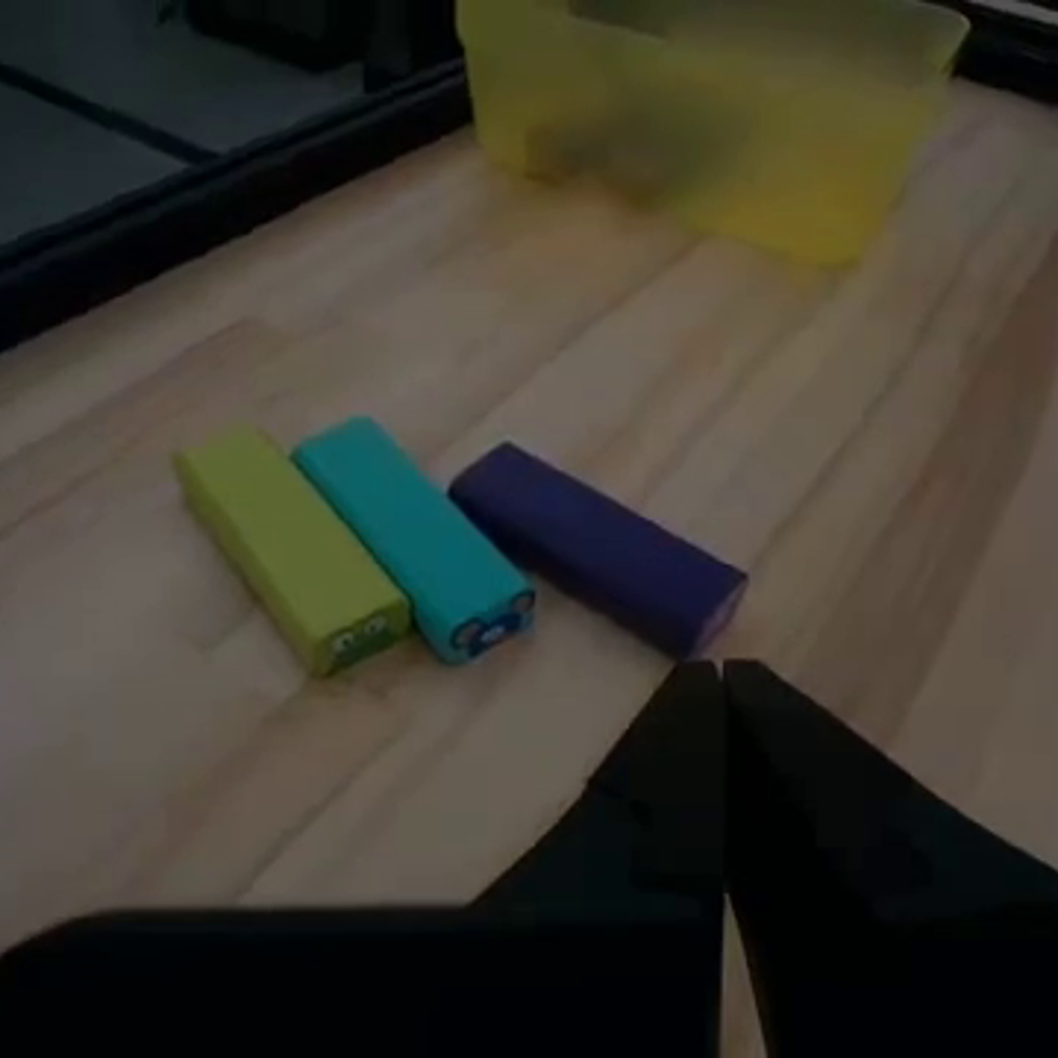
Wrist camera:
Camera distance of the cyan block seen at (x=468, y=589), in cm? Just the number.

22

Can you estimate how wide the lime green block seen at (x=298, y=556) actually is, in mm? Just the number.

26

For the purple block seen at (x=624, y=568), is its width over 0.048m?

No.

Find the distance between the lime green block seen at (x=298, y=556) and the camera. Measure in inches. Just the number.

9

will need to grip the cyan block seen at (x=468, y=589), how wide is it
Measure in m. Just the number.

0.02

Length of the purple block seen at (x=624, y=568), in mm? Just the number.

77

